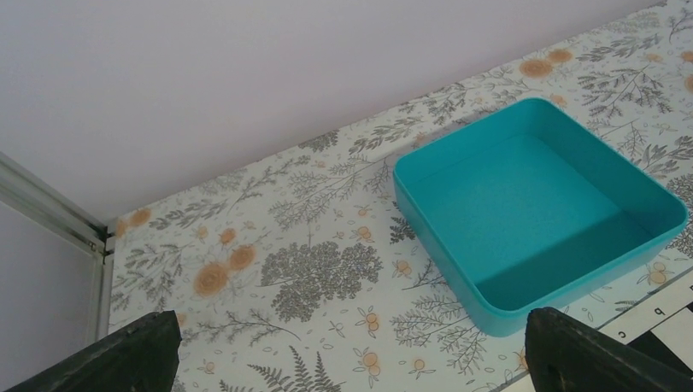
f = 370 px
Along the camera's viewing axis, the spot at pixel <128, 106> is 409 millimetres out.
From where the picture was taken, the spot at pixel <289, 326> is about 360 millimetres away.
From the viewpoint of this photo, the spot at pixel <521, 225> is 370 millimetres away.
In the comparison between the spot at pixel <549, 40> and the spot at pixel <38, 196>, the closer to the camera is the spot at pixel <38, 196>.
